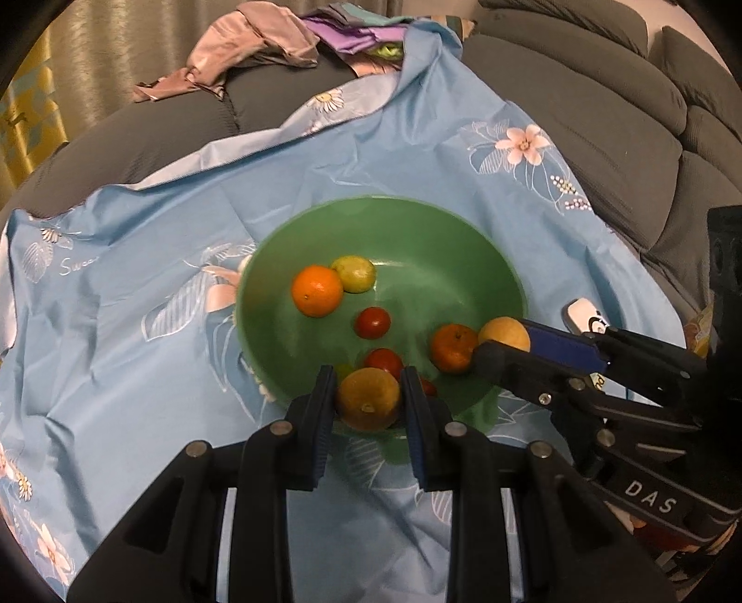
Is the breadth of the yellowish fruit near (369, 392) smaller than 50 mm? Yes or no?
Yes
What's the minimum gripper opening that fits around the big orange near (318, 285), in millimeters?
Approx. 45 mm
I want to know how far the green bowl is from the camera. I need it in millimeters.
Approx. 272 mm
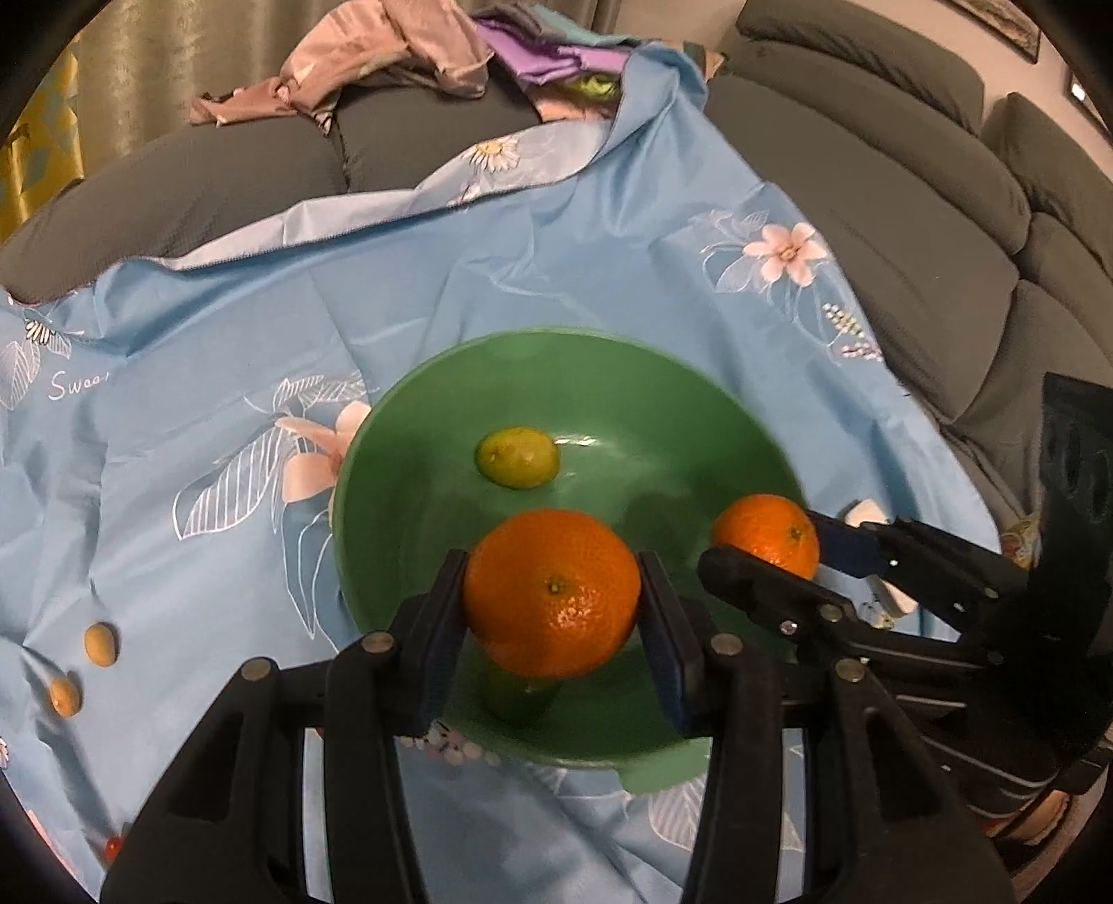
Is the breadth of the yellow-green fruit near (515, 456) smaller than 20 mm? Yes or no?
No
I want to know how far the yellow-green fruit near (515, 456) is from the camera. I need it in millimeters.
Approx. 232 mm
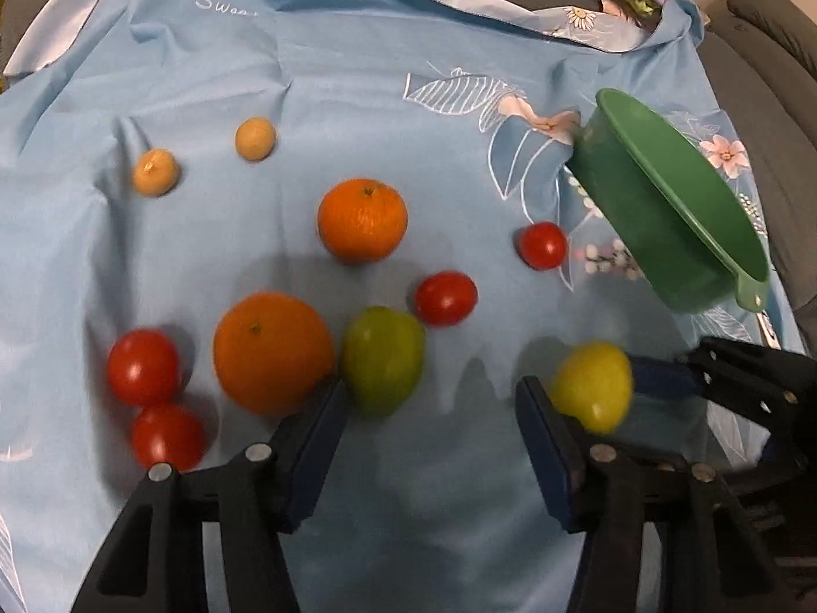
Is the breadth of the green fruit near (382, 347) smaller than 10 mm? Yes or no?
No
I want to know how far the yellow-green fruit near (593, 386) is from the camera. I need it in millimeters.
Approx. 122 mm
